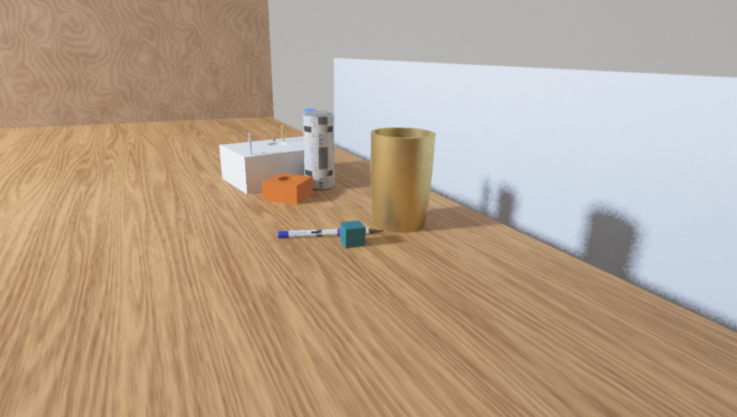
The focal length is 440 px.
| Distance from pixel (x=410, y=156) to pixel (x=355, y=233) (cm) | 12.0 cm |
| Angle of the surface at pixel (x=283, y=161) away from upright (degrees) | 0° |
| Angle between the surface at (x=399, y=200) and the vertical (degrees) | 3° |
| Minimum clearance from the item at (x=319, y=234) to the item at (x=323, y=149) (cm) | 19.7 cm |
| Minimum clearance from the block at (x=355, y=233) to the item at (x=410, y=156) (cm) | 4.2 cm |
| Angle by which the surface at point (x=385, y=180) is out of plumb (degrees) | 2° |
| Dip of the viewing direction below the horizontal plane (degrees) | 19° |
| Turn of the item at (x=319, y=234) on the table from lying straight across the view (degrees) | 9° |
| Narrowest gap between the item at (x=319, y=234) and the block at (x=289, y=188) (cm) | 12.9 cm |
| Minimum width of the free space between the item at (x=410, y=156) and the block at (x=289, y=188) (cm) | 13.3 cm |
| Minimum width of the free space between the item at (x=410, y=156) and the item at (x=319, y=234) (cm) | 1.0 cm |
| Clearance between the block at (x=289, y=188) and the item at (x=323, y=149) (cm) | 1.3 cm |
